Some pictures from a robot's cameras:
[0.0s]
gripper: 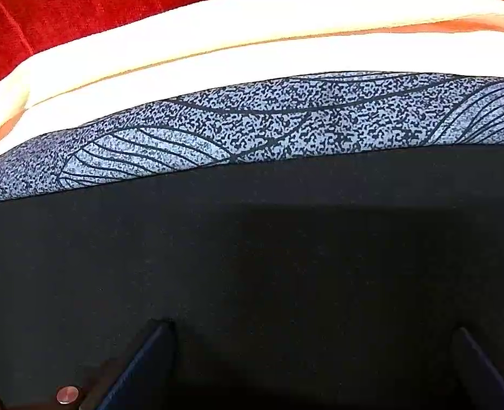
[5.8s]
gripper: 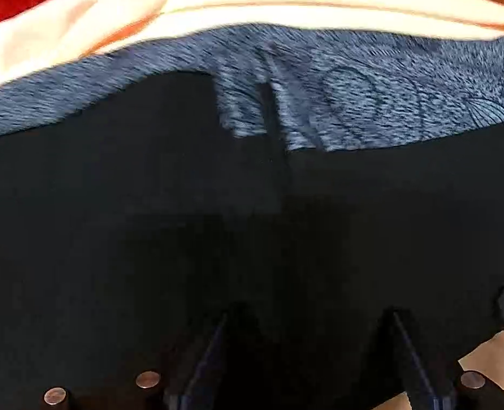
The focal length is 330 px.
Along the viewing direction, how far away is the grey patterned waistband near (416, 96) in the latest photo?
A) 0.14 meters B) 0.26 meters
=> A
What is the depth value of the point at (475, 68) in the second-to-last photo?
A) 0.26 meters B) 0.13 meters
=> B
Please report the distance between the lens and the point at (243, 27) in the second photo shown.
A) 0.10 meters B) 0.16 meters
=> B
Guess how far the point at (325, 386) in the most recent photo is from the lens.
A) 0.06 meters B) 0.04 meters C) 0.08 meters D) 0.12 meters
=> D
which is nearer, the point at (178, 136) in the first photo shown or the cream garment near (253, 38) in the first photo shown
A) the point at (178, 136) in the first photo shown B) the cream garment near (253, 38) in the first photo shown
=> A
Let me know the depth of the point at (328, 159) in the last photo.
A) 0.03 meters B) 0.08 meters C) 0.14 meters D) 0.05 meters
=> C
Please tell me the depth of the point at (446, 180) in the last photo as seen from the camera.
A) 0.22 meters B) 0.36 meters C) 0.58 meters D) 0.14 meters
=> D
